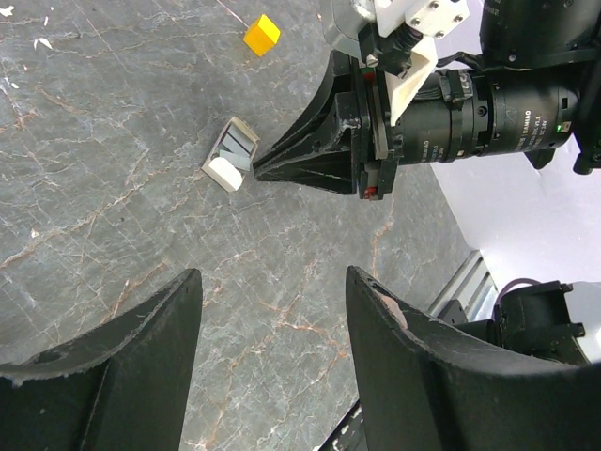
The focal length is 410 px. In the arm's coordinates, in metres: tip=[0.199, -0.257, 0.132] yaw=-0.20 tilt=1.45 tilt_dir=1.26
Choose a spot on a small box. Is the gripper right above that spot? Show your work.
Small box: pixel (261, 37)
Spot straight below the gripper: (122, 341)
Gap right in the image: about 0.072 m
Gap up in the image: about 0.310 m
Image right, in the arm's axes = (cos(yaw), sin(yaw)) = (cos(-0.20), sin(-0.20)) = (0.980, -0.199)
Image up, in the arm's axes = (-sin(yaw), cos(yaw)) = (0.199, 0.980)
Move = gap right * image right + gap up * image up = 0.072 * (0.980, -0.199) + 0.310 * (0.199, 0.980) = (0.132, 0.289) m
Target = tip + move = (0.199, -0.257) + (0.132, 0.289) = (0.331, 0.032) m
Distance to move = sqrt(0.132^2 + 0.289^2) = 0.318 m
Lined up (within 0.02 m)? 0.318 >= 0.02, so no
